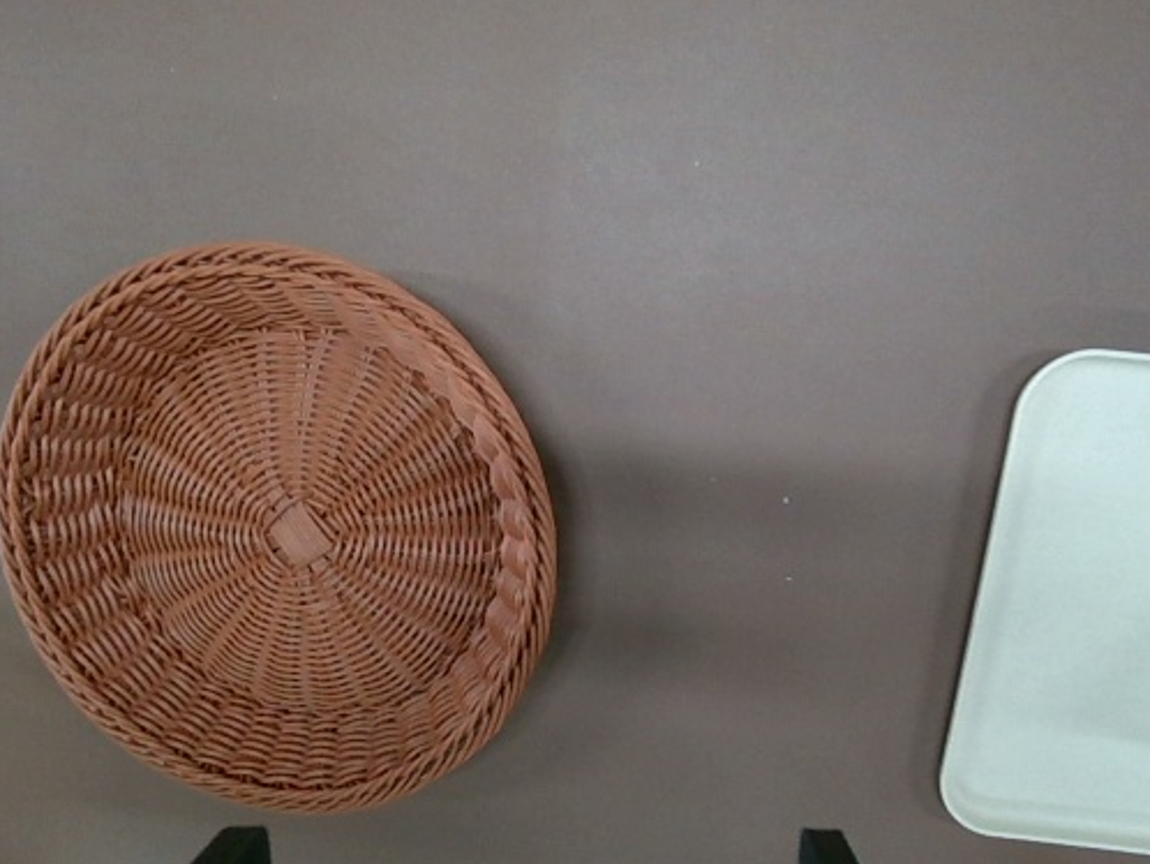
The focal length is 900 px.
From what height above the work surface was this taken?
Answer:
It's 47.0 cm up.
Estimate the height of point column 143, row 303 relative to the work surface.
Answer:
Its height is 4.7 cm.
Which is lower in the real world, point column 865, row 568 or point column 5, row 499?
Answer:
It's point column 865, row 568.
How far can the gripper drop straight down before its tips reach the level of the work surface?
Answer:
The drop is 32.9 cm.
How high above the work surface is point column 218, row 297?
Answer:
Its height is 3.8 cm.
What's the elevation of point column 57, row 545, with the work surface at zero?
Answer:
Its height is 4.0 cm.
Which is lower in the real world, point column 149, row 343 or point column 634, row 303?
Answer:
Point column 634, row 303 is lower.
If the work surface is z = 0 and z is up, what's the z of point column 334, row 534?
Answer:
It's 1.7 cm up.
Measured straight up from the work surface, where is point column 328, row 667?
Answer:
Its height is 1.7 cm.
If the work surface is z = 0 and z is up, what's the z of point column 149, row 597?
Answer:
It's 1.6 cm up.
